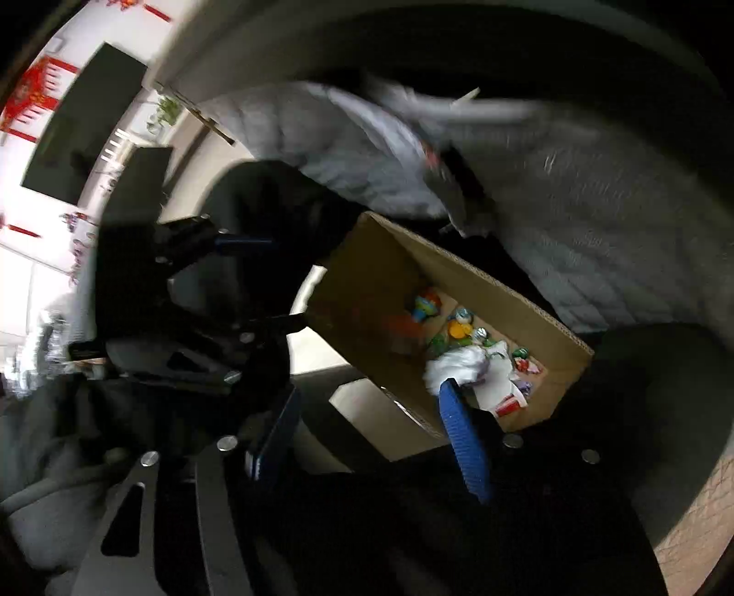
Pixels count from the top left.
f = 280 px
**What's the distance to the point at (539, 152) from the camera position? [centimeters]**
about 8.0 cm

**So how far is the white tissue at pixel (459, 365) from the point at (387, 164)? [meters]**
about 0.459 m

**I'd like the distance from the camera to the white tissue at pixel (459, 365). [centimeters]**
about 56.5 cm

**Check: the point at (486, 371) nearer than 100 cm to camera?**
yes

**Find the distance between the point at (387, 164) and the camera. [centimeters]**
about 20.3 cm

